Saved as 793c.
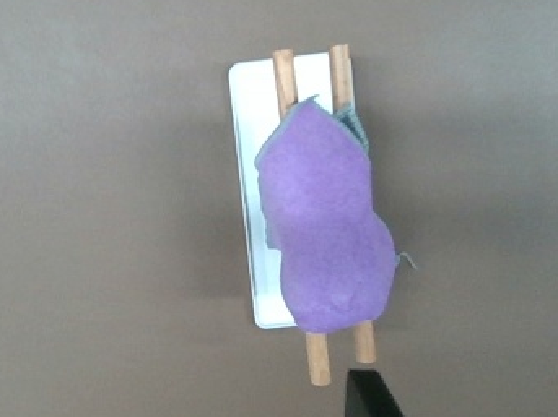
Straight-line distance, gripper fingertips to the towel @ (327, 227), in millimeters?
295 millimeters
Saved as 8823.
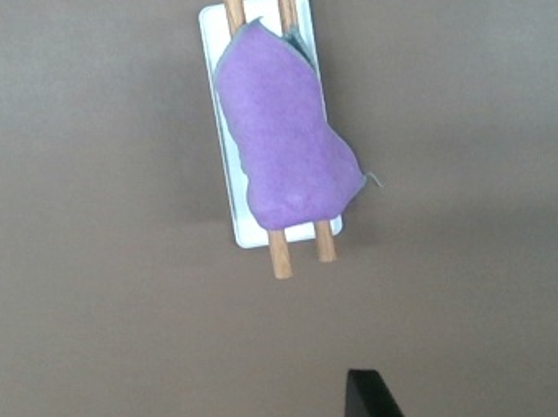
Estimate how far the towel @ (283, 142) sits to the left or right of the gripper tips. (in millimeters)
right by 74 millimeters
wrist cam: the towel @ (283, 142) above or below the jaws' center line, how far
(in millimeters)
up by 53 millimeters
